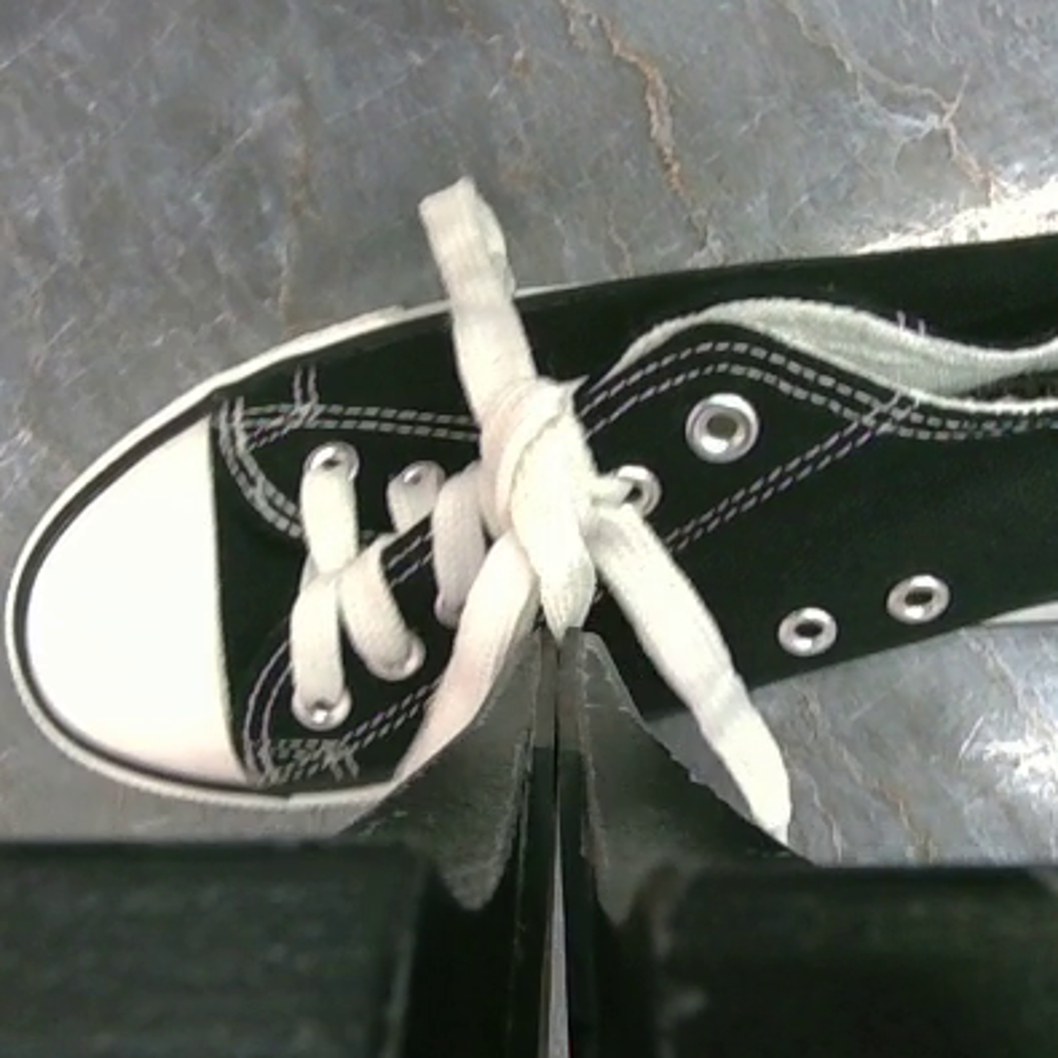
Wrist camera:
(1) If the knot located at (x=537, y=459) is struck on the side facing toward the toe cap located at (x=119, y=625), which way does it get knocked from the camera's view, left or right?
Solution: right
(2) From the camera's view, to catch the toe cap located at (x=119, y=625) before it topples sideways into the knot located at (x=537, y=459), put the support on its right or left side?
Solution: right
